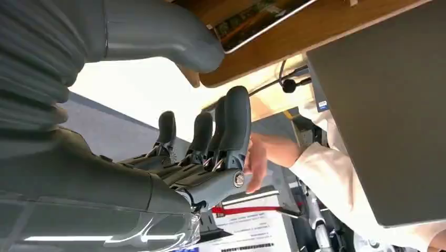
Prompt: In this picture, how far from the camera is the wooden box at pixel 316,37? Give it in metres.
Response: 0.130 m or so.

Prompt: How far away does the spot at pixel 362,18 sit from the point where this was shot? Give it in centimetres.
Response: Roughly 12.0 cm.

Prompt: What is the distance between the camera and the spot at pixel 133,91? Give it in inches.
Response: Depth: 15.2 in.

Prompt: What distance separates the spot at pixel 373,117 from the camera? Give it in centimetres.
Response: 24.5 cm from the camera.

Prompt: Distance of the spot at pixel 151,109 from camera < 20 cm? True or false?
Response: false

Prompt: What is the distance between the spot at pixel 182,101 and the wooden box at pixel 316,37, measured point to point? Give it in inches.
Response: Straight line: 13.9 in.

